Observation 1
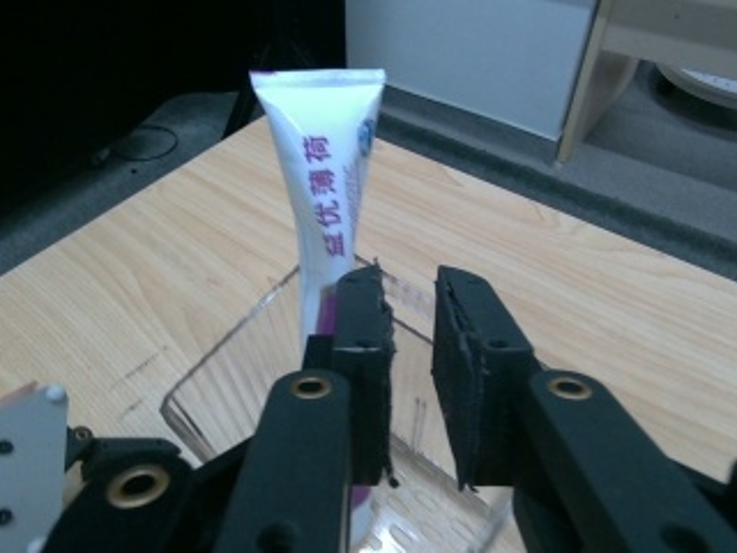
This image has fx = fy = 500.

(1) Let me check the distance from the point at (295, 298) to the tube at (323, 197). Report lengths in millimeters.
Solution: about 59 millimetres
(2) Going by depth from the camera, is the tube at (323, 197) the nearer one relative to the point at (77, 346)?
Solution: yep
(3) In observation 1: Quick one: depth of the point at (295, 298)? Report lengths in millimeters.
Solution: about 203 millimetres
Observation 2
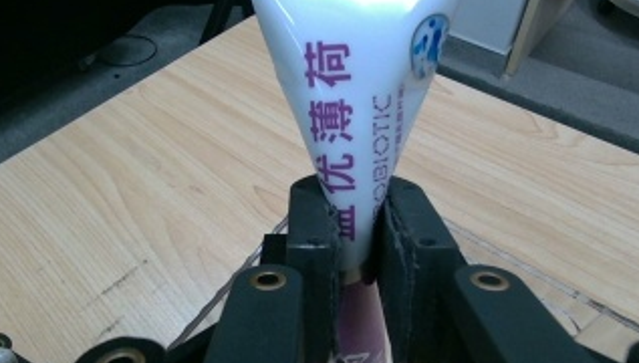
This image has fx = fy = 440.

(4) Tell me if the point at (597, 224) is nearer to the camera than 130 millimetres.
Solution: nope
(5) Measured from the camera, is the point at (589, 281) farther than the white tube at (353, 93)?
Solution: yep
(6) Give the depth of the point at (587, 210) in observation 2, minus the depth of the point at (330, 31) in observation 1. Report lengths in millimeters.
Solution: -1163 millimetres
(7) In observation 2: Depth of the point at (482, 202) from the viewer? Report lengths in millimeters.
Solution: about 277 millimetres
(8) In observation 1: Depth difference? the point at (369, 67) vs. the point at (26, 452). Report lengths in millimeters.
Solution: about 1452 millimetres
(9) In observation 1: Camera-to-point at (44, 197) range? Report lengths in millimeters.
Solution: about 1451 millimetres
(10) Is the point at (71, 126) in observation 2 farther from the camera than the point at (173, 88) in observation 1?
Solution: nope
